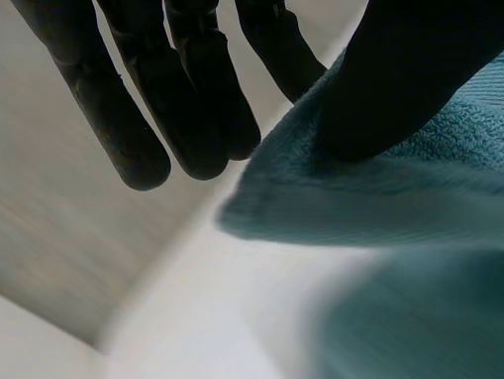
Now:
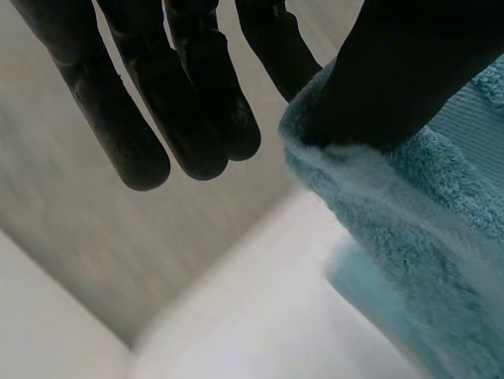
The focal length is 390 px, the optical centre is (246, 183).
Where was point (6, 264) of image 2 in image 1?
out of view
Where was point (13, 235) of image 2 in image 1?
out of view
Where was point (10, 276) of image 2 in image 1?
out of view
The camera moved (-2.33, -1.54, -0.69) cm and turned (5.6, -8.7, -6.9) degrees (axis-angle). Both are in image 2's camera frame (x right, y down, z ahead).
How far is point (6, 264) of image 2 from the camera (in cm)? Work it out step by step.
Match in image 1: out of view, so can't triangulate
Depth by eye ≈ 50.3 cm
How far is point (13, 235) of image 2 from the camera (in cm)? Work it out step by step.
Match in image 1: out of view, so can't triangulate
Depth by eye ≈ 57.0 cm
